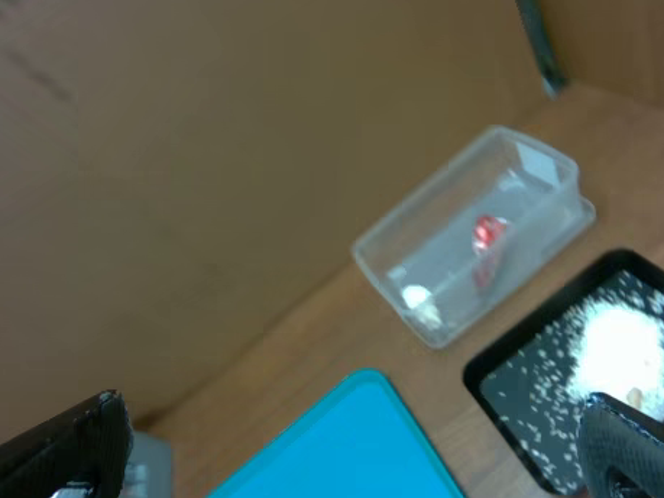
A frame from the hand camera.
Input: Along the viewing direction, how far away is pixel (330,254), in millimeters? Tell me briefly.
Output: About 883 millimetres.
Input: Tell me the distance from the viewpoint to pixel (456,141). [millimeters] Tell me briefly.
Output: I'd say 855 millimetres.
Input: Distance between pixel (456,141) and pixel (494,284) please
[millimeters] Tell me briefly.
Output: Around 313 millimetres, point to point.
Input: What distance is pixel (141,77) from the camera at, in millimeters? Tell me briefly.
Output: Around 613 millimetres.
Input: Checking: how far is pixel (73,307) from my camera right now, in millimeters? Tell me briefly.
Output: Around 750 millimetres.
Input: Pixel (33,164) and pixel (282,199): which one is nearer to the camera? Tell me briefly.
Output: Pixel (33,164) is closer to the camera.
Input: how far away is pixel (494,284) from the camera in this shot
[millimeters] Tell me briefly.
Output: The camera is 666 millimetres from pixel (494,284).
Input: Using depth, how far is pixel (33,164) from pixel (141,77), in millimeters? Tell me briefly.
Output: Close to 180 millimetres.
